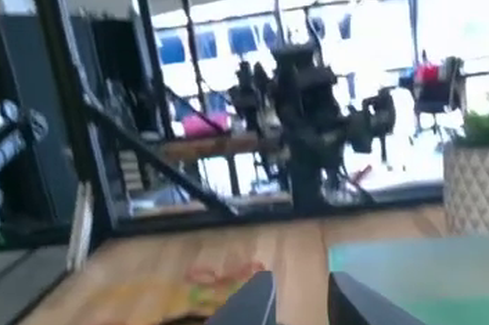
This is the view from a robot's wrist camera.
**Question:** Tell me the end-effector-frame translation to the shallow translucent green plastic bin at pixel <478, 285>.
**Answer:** right: 19.8 centimeters, down: 16.4 centimeters, forward: 30.0 centimeters

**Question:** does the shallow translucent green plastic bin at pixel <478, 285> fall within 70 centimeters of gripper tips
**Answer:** yes

